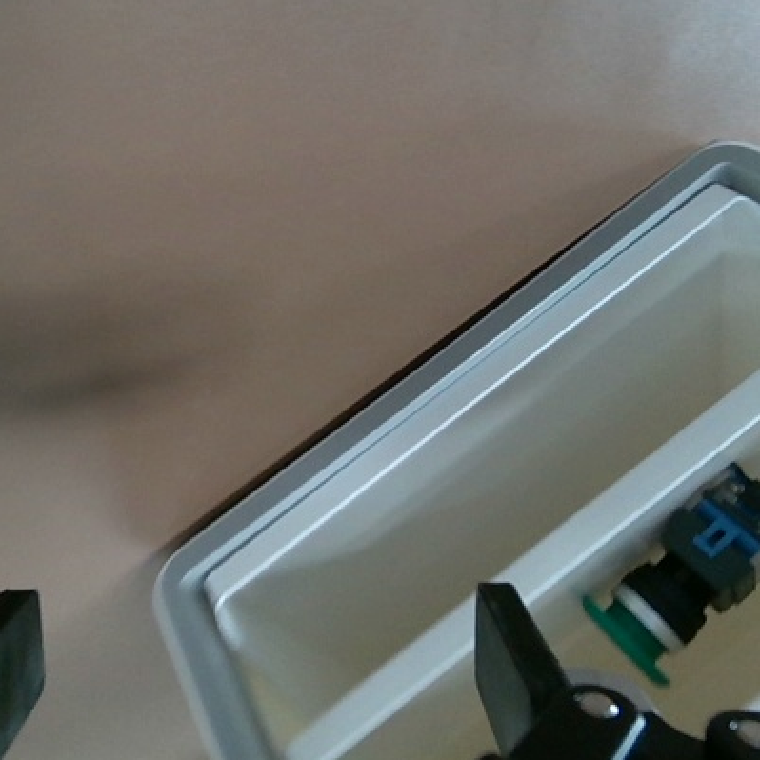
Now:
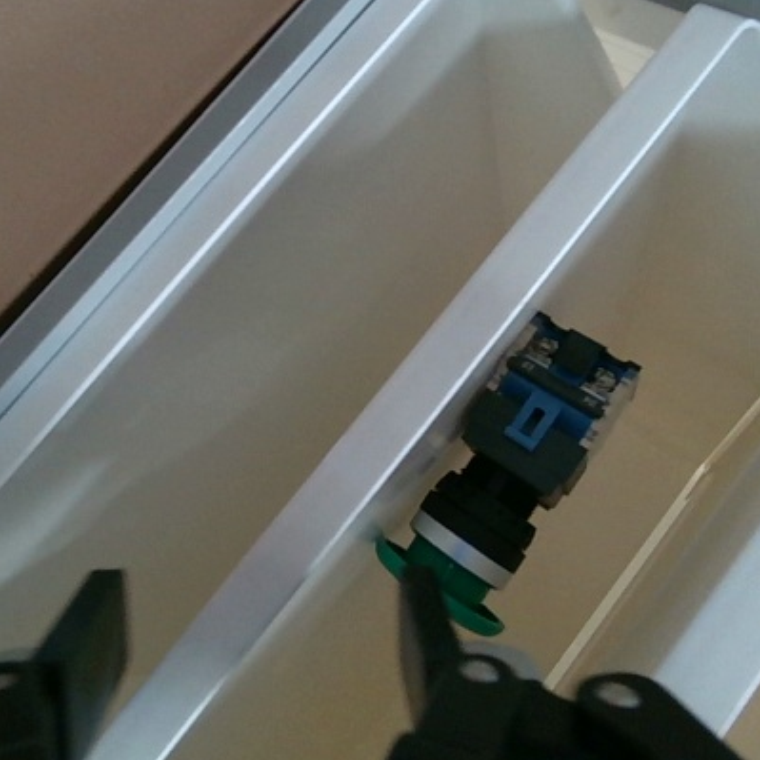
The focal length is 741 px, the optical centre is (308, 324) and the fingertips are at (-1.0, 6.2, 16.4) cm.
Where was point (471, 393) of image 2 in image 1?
[671, 508]
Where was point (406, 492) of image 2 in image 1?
[611, 569]
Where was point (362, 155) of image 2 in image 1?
[621, 328]
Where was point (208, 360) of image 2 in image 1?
[485, 447]
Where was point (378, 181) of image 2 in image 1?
[627, 346]
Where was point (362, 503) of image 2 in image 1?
[570, 567]
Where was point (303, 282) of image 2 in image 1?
[560, 406]
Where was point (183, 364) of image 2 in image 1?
[470, 447]
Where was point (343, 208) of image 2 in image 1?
[600, 361]
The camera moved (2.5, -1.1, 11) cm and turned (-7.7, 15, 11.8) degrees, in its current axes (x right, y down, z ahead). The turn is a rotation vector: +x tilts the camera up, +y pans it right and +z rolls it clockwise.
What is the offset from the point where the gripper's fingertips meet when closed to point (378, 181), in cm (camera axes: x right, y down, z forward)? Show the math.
Same point in image 1: (627, 346)
Lens distortion: small, but there's too little parallax to triangulate reliably
Depth ≈ 20.4 cm
Right of the camera = (x − centre x) × depth ÷ focal length = (378 − 308) × 20.4 ÷ 741 = 1.9 cm
Down from the camera = (y − centre y) × depth ÷ focal length = (181 − 324) × 20.4 ÷ 741 = -3.9 cm
Offset = (right, down, depth) − fingertips = (1.9, -3.9, 20.4) − (-1.0, 6.2, 16.4) = (2.9, -10.1, 4.0) cm
Between the fingers? no
